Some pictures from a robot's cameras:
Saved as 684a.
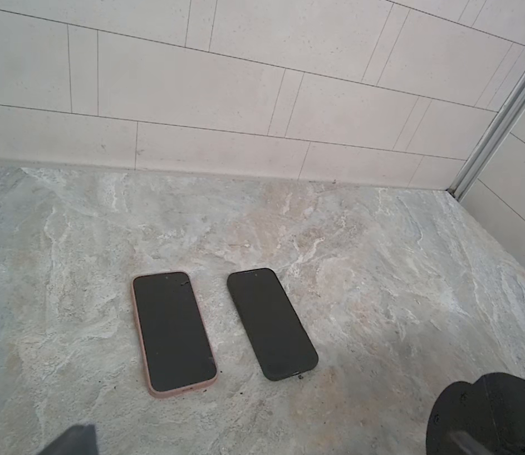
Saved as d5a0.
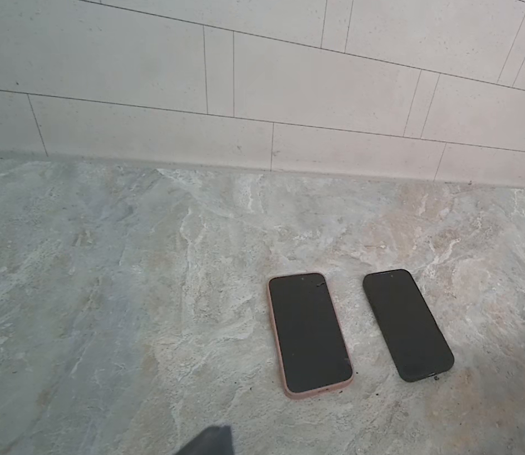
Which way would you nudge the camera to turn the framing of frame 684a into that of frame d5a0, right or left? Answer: left
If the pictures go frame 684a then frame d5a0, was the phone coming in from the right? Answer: no
